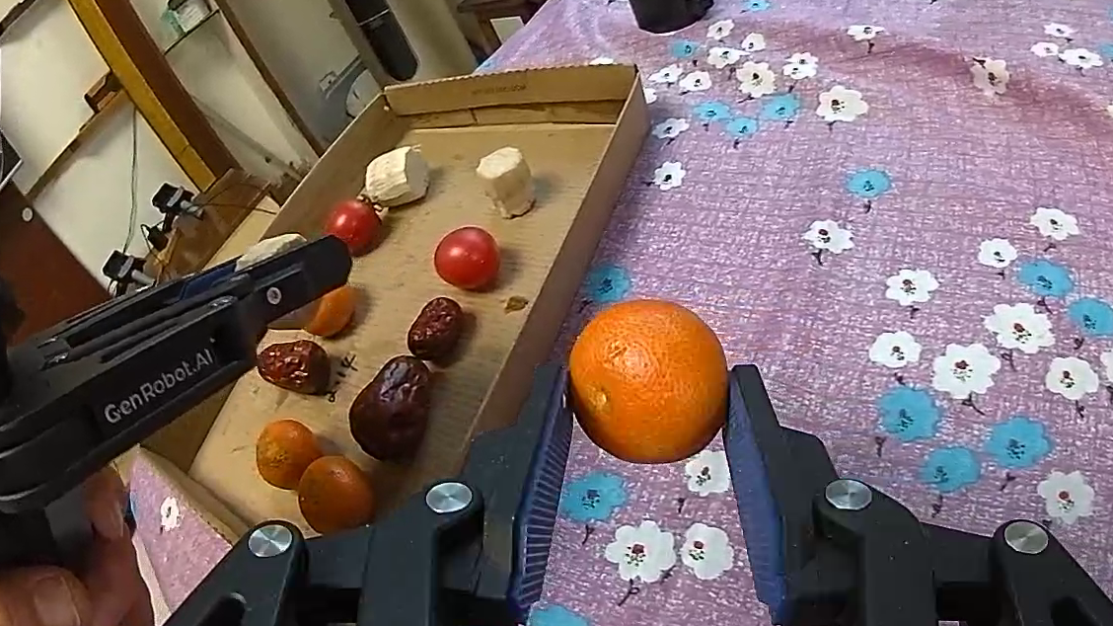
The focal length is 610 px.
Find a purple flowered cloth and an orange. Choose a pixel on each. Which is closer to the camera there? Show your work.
Purple flowered cloth: at (1073, 264), depth ≈ 20.1 cm
Orange: at (645, 366), depth ≈ 11.0 cm
Compare the depths: 11.0 < 20.1
Closer: orange
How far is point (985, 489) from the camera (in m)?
0.159
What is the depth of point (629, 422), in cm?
10.8
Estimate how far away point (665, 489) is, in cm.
19.7
